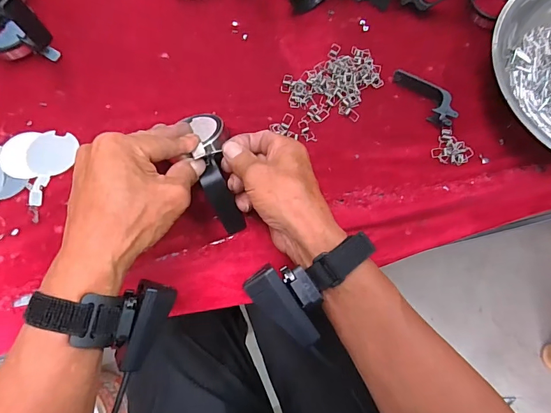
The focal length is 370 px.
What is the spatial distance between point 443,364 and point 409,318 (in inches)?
1.57

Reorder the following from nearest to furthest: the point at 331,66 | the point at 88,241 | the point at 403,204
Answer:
the point at 88,241 < the point at 403,204 < the point at 331,66

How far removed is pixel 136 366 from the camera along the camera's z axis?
0.985 feet

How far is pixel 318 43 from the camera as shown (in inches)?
17.41

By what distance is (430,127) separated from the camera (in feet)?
1.318

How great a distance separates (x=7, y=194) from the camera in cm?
40.6

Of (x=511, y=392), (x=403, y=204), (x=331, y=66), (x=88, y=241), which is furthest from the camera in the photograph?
(x=511, y=392)

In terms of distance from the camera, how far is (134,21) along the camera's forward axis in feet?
1.544

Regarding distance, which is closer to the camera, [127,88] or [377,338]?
[377,338]

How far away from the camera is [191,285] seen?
38.0 centimetres

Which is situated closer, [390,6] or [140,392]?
[140,392]

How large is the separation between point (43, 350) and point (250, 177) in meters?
0.183

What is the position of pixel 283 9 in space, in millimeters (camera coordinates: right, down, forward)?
(11, -245, 461)

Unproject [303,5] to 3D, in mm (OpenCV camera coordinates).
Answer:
(36, -249, 455)

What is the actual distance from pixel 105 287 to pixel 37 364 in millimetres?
57

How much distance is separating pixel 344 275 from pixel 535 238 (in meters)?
0.795

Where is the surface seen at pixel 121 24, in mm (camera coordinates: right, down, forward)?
(-188, -224, 470)

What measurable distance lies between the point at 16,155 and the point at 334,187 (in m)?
0.340

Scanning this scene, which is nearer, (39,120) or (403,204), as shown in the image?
(403,204)

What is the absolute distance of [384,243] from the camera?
40.8 cm

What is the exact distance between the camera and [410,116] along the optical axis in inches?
16.02

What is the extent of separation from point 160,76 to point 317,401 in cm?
40.9

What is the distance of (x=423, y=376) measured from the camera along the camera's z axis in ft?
0.861
